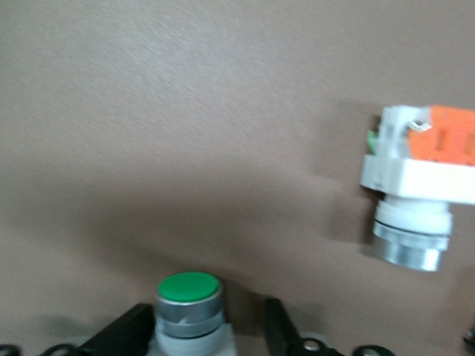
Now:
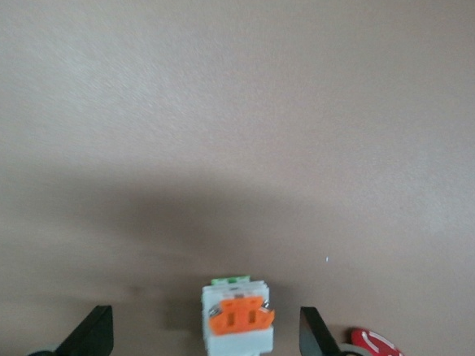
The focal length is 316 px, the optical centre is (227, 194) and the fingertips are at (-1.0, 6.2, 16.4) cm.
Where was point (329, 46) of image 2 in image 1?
out of view
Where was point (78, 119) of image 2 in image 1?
out of view
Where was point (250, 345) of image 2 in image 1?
[456, 185]
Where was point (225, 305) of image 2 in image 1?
[436, 117]
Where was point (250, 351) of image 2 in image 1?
[452, 197]
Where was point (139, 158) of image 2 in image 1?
out of view
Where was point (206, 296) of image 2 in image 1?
[394, 113]
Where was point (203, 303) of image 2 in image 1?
[386, 124]
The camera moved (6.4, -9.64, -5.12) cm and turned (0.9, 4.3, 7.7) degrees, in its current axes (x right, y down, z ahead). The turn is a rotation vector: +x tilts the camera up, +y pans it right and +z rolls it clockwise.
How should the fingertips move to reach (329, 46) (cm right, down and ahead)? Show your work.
In image 1: out of view, so can't triangulate
Estimated depth ≈ 18.5 cm
Right of the camera = (x - centre x) · depth / focal length = (329 - 227) · 18.5 / 316 = 6.0 cm
Down from the camera = (y - centre y) · depth / focal length = (46 - 194) · 18.5 / 316 = -8.7 cm
Offset = (right, down, depth) - fingertips = (6.0, -8.7, 18.5) - (-1.0, 6.2, 16.4) = (7.0, -14.9, 2.1) cm
Between the fingers? no
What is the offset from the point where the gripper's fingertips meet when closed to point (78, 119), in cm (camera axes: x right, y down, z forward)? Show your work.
In image 1: out of view, so can't triangulate
Estimated depth ≈ 16.4 cm
Right of the camera = (x - centre x) · depth / focal length = (78 - 227) · 16.4 / 316 = -7.7 cm
Down from the camera = (y - centre y) · depth / focal length = (119 - 194) · 16.4 / 316 = -3.9 cm
Offset = (right, down, depth) - fingertips = (-7.7, -3.9, 16.4) - (-1.0, 6.2, 16.4) = (-6.7, -10.1, 0.0) cm
Between the fingers? no
